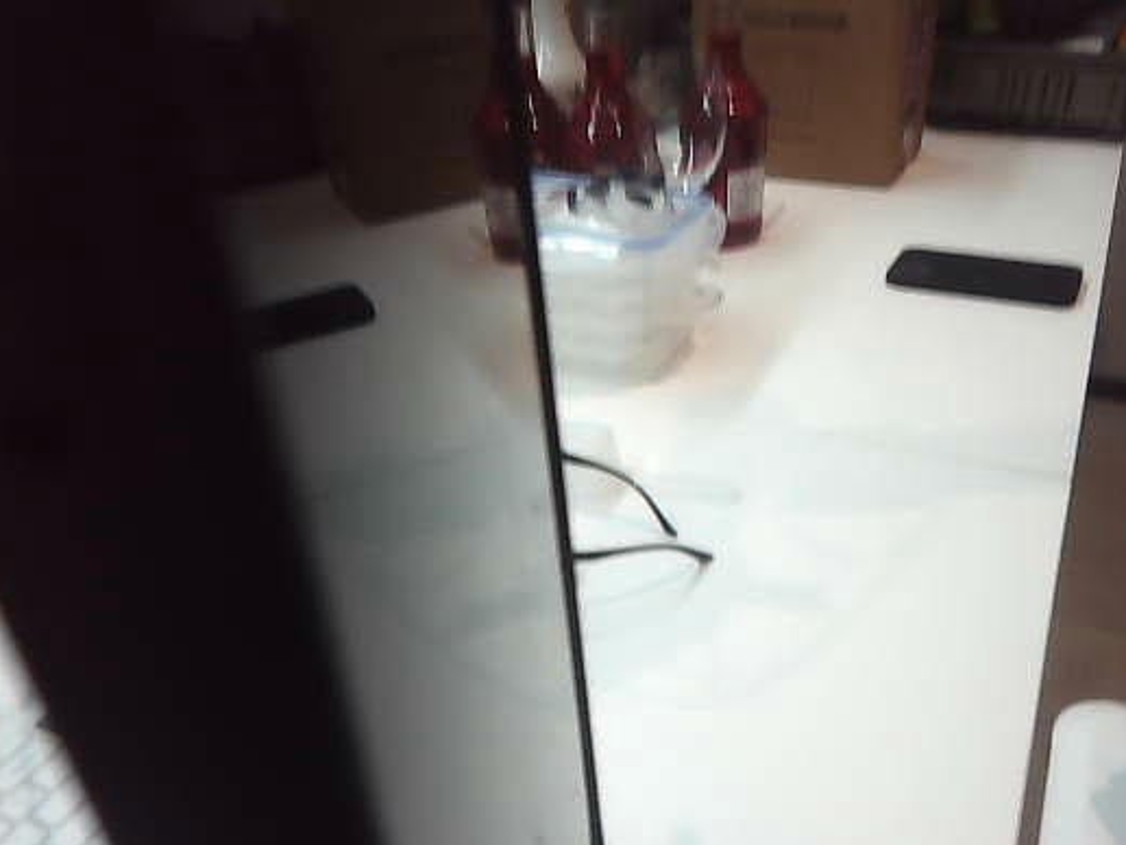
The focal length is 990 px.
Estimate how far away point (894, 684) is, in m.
0.503
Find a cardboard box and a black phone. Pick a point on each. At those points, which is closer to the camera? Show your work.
Cardboard box: at (841, 66), depth ≈ 109.7 cm
Black phone: at (924, 271), depth ≈ 92.5 cm
Comparison: 92.5 < 109.7
Closer: black phone
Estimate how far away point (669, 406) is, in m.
0.748
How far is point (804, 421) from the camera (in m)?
0.721
